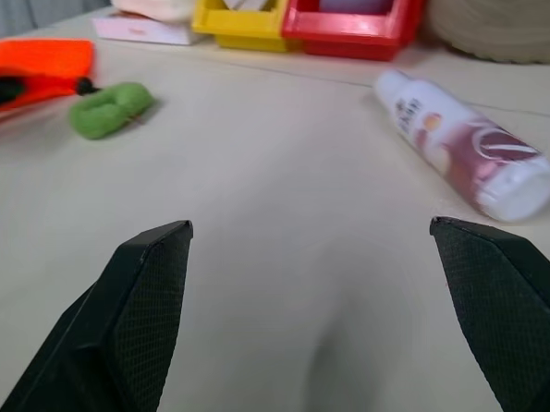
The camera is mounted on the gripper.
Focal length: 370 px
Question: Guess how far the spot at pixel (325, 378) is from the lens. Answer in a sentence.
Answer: It's about 13.2 cm away.

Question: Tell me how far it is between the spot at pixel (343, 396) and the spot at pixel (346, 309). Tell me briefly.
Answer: Looks like 3.5 cm.

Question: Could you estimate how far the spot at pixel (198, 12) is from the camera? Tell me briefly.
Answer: Close to 42.4 cm.

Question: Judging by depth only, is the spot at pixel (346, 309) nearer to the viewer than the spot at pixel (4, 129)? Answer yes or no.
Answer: Yes

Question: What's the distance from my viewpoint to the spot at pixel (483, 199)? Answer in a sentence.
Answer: Its depth is about 18.2 cm.

